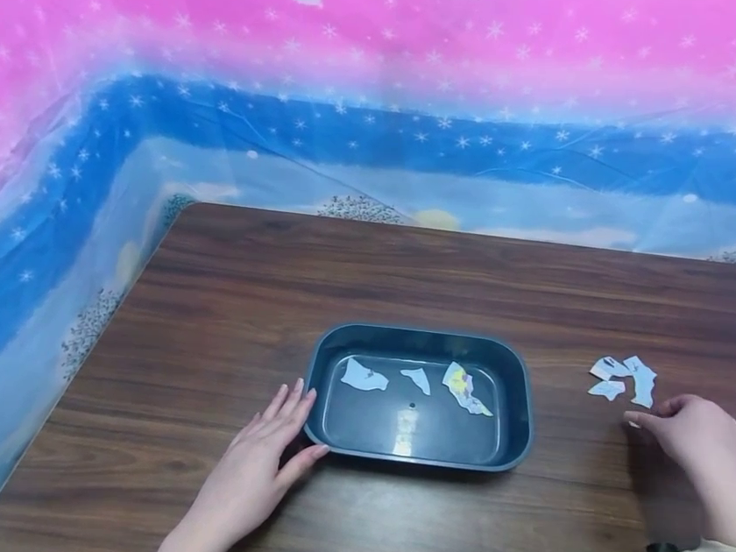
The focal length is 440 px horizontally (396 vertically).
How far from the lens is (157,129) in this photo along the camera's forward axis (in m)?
0.648

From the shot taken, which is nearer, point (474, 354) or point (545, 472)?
point (545, 472)

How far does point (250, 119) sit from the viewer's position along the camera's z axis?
0.600 metres

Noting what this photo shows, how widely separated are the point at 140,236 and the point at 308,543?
513 mm

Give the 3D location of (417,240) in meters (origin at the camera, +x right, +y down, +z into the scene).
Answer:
(0.080, -0.063, 0.708)

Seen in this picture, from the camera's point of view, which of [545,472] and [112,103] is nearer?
[545,472]

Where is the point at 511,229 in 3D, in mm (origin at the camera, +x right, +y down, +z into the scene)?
(233, -84, 707)

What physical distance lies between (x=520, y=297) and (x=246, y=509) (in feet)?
1.503

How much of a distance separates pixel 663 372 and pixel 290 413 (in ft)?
1.574

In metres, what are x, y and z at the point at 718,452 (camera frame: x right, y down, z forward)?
(0.322, 0.181, 0.395)

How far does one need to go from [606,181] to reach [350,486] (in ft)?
1.801

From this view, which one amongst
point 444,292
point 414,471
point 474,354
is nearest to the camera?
point 414,471

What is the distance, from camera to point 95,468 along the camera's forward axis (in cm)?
47.0

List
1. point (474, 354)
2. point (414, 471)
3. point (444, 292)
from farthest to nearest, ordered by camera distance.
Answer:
point (444, 292)
point (474, 354)
point (414, 471)

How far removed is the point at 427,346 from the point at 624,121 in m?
0.399

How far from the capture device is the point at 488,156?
590 millimetres

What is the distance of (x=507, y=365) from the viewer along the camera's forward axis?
0.549 m

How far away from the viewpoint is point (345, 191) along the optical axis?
2.237ft

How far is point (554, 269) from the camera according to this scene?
2.214ft

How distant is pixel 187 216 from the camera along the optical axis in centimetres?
71.9

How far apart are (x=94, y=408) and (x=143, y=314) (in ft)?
0.461

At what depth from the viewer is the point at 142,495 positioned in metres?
0.455
